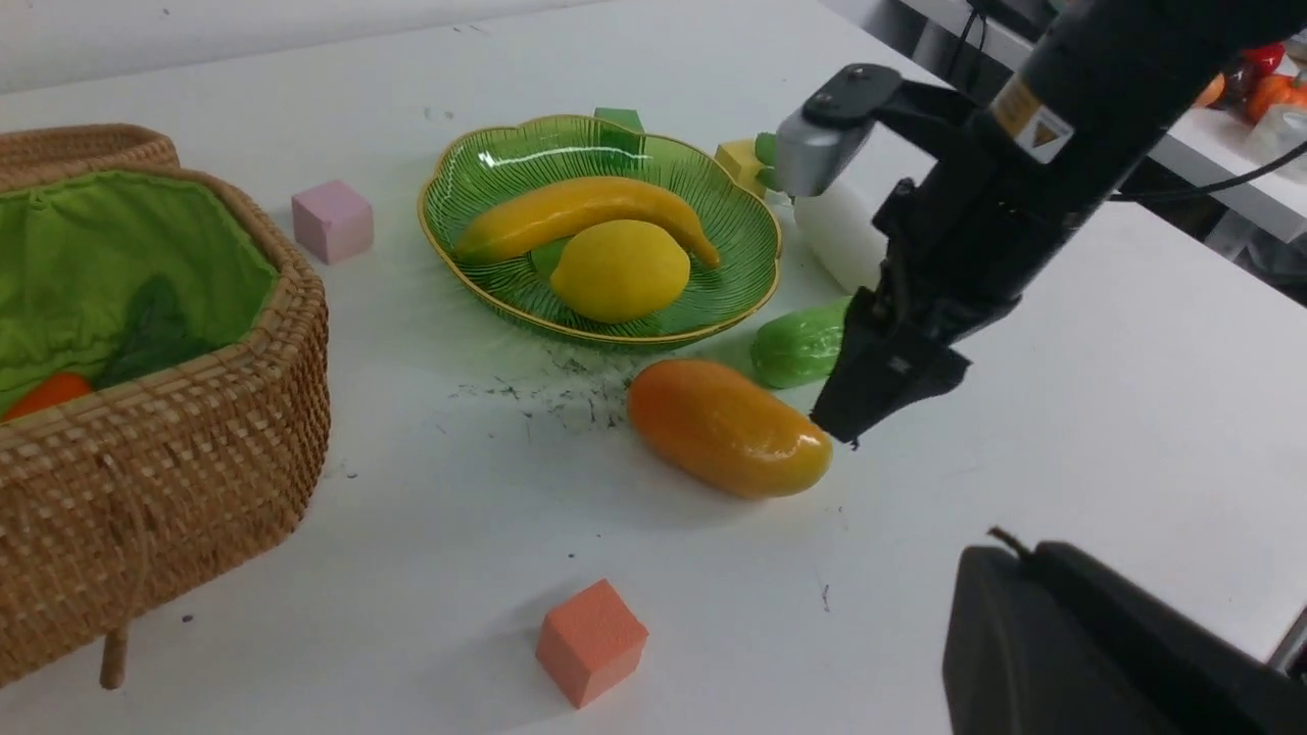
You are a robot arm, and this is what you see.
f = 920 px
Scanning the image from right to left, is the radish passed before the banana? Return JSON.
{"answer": "yes"}

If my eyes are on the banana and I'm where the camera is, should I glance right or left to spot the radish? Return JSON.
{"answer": "right"}

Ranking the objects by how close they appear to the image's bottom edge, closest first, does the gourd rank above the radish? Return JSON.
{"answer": "yes"}

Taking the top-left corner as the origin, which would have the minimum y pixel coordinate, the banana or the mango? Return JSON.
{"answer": "the banana"}

